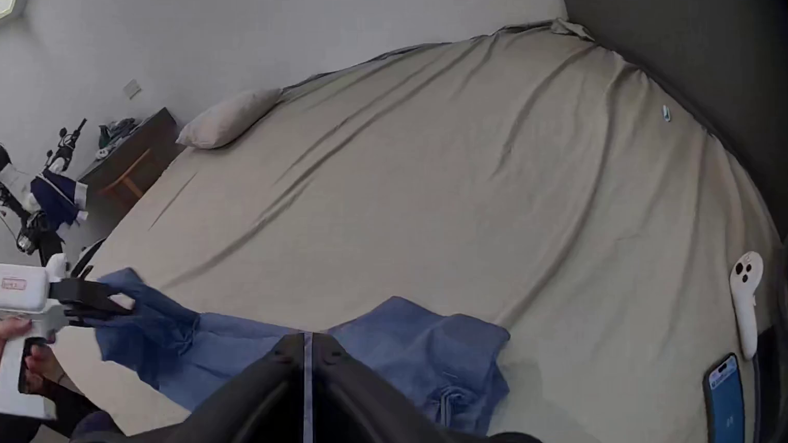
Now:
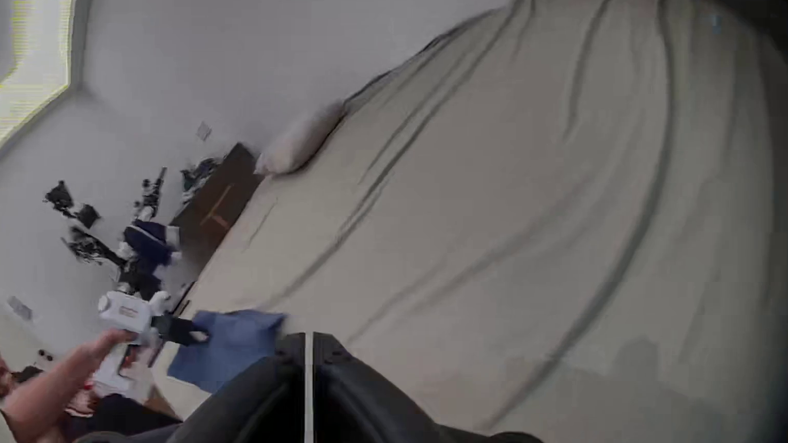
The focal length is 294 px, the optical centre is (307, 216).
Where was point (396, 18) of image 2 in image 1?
[356, 24]
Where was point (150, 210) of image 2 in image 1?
[62, 162]
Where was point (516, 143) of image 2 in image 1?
[447, 169]
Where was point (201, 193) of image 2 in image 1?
[116, 153]
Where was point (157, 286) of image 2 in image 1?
[59, 245]
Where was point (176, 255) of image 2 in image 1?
[82, 215]
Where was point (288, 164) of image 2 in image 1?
[212, 140]
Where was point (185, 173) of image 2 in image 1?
[104, 129]
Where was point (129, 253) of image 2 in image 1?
[35, 206]
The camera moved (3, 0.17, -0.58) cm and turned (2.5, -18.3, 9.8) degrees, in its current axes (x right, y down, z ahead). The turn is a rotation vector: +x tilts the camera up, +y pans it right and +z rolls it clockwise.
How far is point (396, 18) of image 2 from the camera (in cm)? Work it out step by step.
Same point in image 1: (356, 24)
Lens distortion: too large to triangulate
Depth by eye: about 104.6 cm
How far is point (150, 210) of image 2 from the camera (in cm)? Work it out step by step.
Same point in image 1: (62, 162)
Lens distortion: too large to triangulate
Depth by eye: about 161.4 cm
